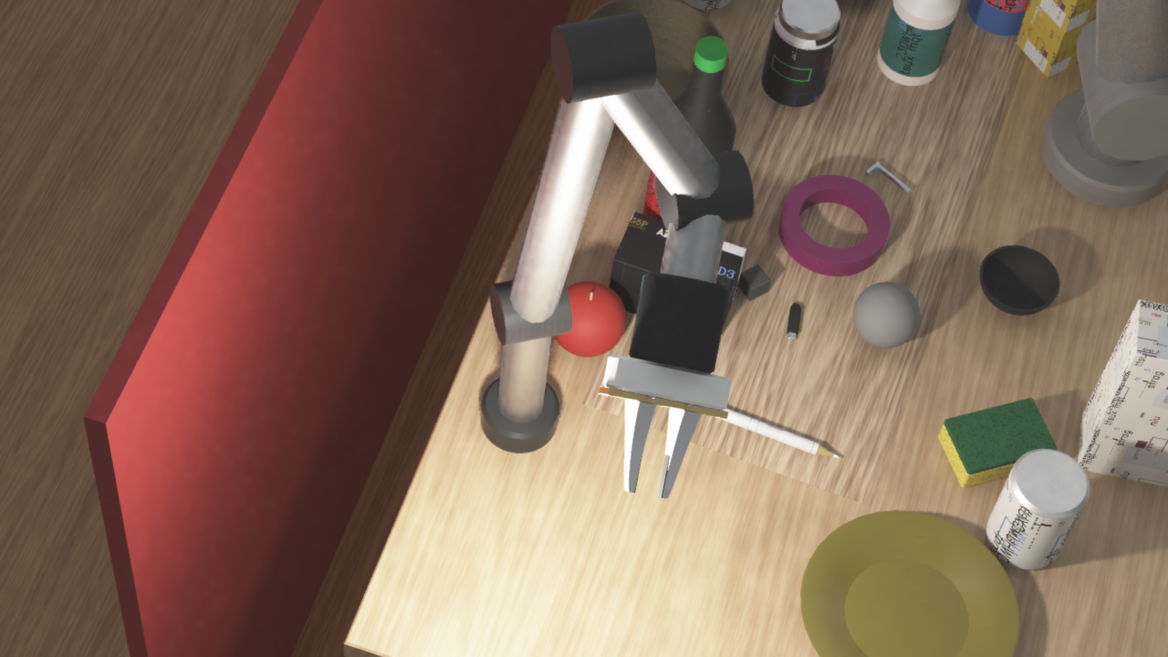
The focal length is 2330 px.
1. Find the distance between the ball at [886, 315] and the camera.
~2.3 m
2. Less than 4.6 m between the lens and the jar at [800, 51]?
yes
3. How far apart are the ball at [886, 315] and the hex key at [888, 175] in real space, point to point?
~0.2 m
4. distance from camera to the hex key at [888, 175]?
~2.5 m
